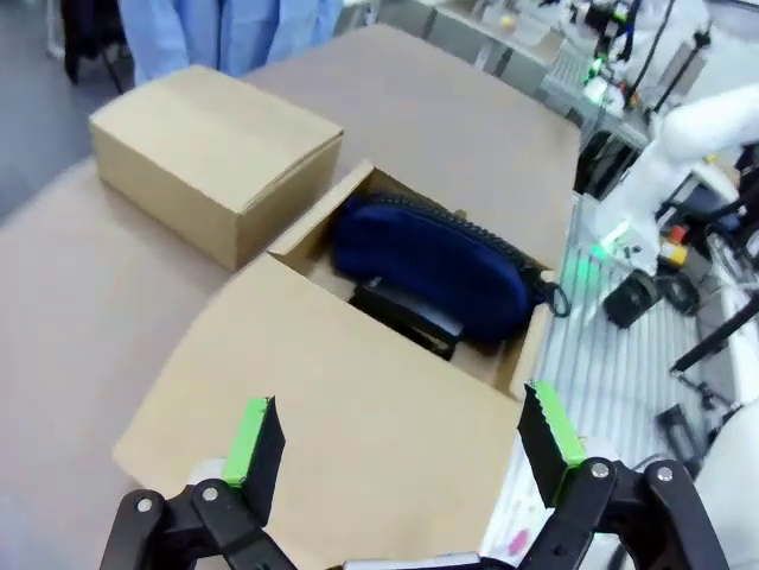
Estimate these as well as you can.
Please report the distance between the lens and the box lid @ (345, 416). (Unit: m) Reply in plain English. The camera sees the box lid @ (345, 416) at a depth of 0.283 m.
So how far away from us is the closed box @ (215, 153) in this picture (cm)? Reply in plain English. In camera coordinates, the closed box @ (215, 153) has a depth of 38.8 cm.
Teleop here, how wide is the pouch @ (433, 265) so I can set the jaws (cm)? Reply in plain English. The breadth of the pouch @ (433, 265) is about 8.8 cm.
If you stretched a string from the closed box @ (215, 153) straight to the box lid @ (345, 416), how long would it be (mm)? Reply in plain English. The direct distance between the closed box @ (215, 153) and the box lid @ (345, 416) works out to 280 mm.
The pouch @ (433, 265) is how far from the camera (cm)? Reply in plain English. The estimated depth of the pouch @ (433, 265) from the camera is 40.5 cm.
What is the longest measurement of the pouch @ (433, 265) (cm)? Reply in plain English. The estimate for the length of the pouch @ (433, 265) is 21.3 cm.
